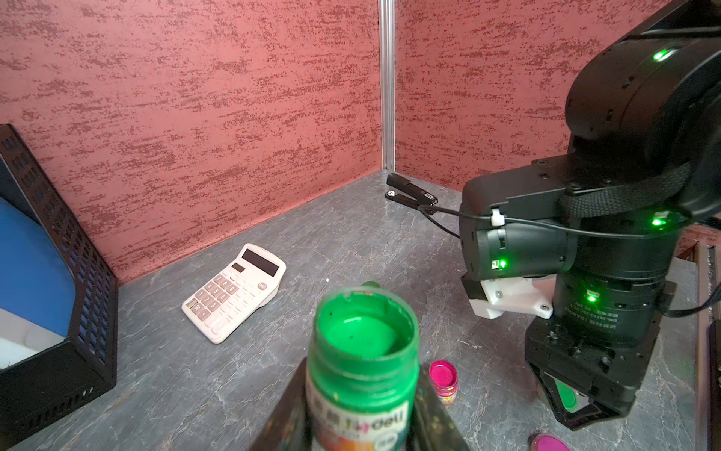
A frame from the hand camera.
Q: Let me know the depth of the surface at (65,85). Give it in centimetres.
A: roughly 38.5 centimetres
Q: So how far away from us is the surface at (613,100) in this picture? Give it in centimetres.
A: roughly 14.1 centimetres
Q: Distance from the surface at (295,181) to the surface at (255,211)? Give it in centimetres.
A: roughly 12.8 centimetres
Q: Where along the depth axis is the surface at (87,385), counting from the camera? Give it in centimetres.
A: roughly 30.2 centimetres
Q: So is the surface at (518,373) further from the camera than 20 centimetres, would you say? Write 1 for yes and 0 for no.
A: 1
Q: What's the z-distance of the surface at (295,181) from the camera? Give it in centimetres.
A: roughly 69.8 centimetres
